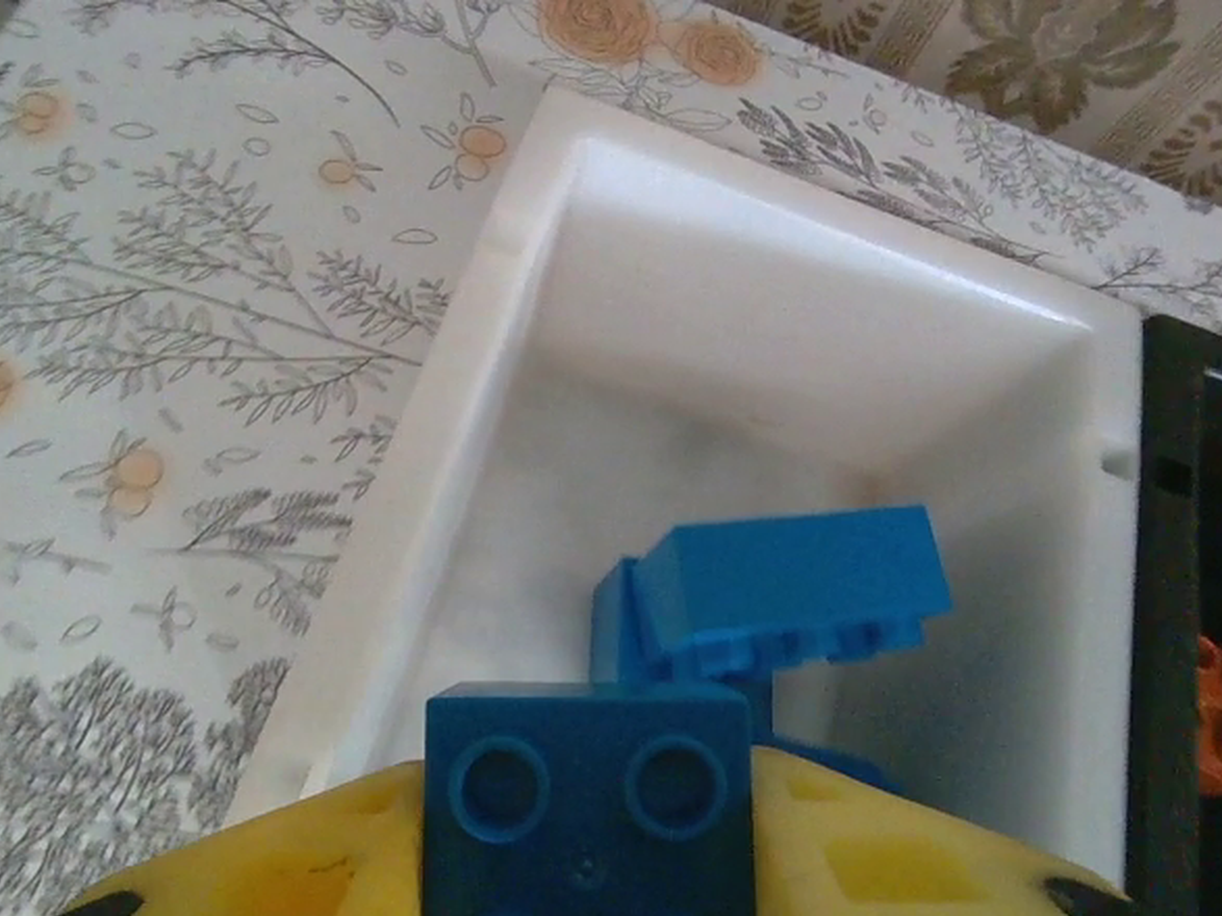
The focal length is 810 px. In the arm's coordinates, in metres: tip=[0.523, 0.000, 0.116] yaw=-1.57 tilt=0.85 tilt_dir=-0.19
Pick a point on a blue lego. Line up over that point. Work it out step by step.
Blue lego: pixel (592, 875)
Going straight down, the gripper lands at: (588, 797)
Gap right in the image ≈ -0.004 m
Gap up in the image ≈ -0.007 m
Image right, in the arm's axes = (cos(yaw), sin(yaw)) = (cos(-1.57), sin(-1.57)) = (0.001, -1.000)
Image up, in the arm's axes = (-sin(yaw), cos(yaw)) = (1.000, 0.001)
Move = gap right * image right + gap up * image up = -0.004 * (0.001, -1.000) + (-0.007) * (1.000, 0.001) = (-0.007, 0.004) m
New position = tip + move = (0.523, 0.000) + (-0.007, 0.004) = (0.516, 0.004) m
Length of the move = sqrt((-0.007)^2 + 0.004^2) = 0.008 m
Lined up already (within 0.02 m)? 0.008 < 0.02, so yes
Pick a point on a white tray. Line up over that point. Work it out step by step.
White tray: pixel (688, 334)
Going straight down, the gripper lands at: (588, 797)
Gap right in the image ≈ 0.036 m
Gap up in the image ≈ 0.100 m
Image right, in the arm's axes = (cos(yaw), sin(yaw)) = (cos(-1.57), sin(-1.57)) = (0.001, -1.000)
Image up, in the arm's axes = (-sin(yaw), cos(yaw)) = (1.000, 0.001)
Move = gap right * image right + gap up * image up = 0.036 * (0.001, -1.000) + 0.100 * (1.000, 0.001) = (0.100, -0.036) m
New position = tip + move = (0.523, 0.000) + (0.100, -0.036) = (0.623, -0.036) m
Length of the move = sqrt(0.100^2 + (-0.036)^2) = 0.106 m
Lined up already (within 0.02 m)? 0.106 >= 0.02, so no
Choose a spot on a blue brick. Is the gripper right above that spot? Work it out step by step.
Blue brick: pixel (744, 598)
Going straight down, the gripper lands at: (588, 797)
Gap right in the image ≈ 0.032 m
Gap up in the image ≈ 0.031 m
Image right, in the arm's axes = (cos(yaw), sin(yaw)) = (cos(-1.57), sin(-1.57)) = (0.001, -1.000)
Image up, in the arm's axes = (-sin(yaw), cos(yaw)) = (1.000, 0.001)
Move = gap right * image right + gap up * image up = 0.032 * (0.001, -1.000) + 0.031 * (1.000, 0.001) = (0.031, -0.032) m
New position = tip + move = (0.523, 0.000) + (0.031, -0.032) = (0.554, -0.032) m
Length of the move = sqrt(0.031^2 + (-0.032)^2) = 0.045 m
Lined up (within 0.02 m)? 0.045 >= 0.02, so no
